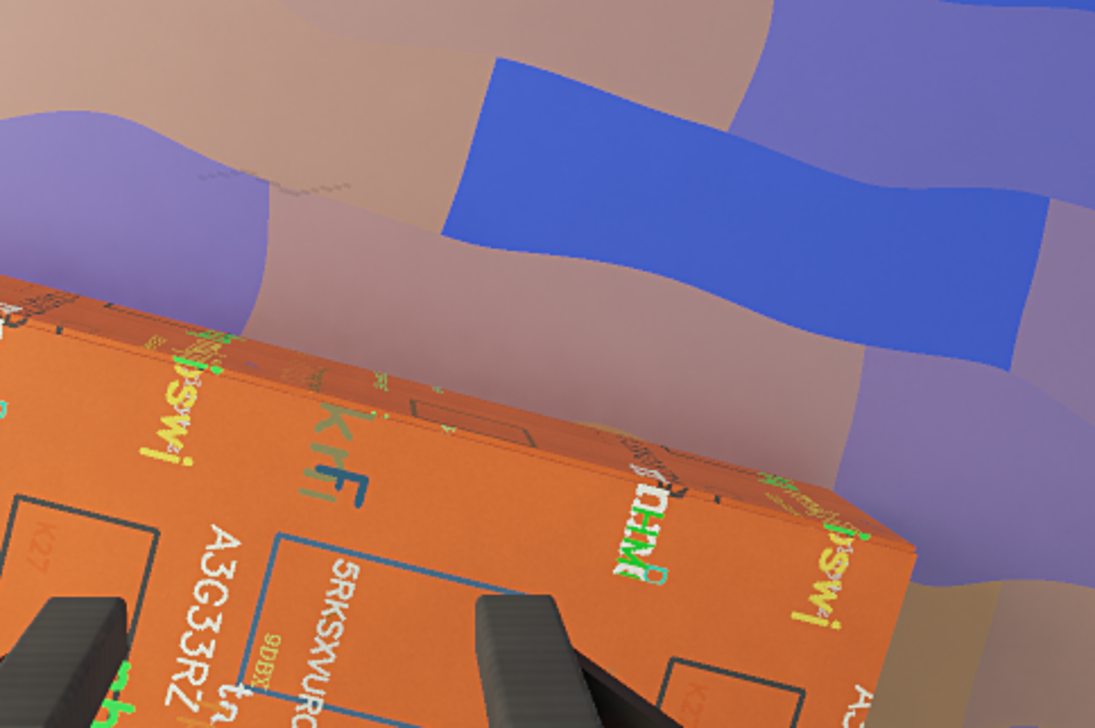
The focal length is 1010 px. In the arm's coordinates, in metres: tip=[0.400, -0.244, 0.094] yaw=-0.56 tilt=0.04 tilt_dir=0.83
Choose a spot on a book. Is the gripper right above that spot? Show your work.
Book: pixel (229, 541)
Going straight down, the gripper lands at: (317, 534)
Error right in the image ≈ -0.013 m
Error up in the image ≈ -0.001 m
Image right, in the arm's axes = (cos(yaw), sin(yaw)) = (cos(-0.56), sin(-0.56)) = (0.847, -0.531)
Image up, in the arm's axes = (-sin(yaw), cos(yaw)) = (0.531, 0.847)
Move = error right × image right + error up × image up = -0.013 × (0.847, -0.531) + (-0.001) × (0.531, 0.847) = (-0.012, 0.006) m
New position = tip + move = (0.400, -0.244) + (-0.012, 0.006) = (0.388, -0.238) m
Distance to move = √((-0.012)² + 0.006²) = 0.013 m
Lined up (within 0.02 m)? 0.013 < 0.02, so yes
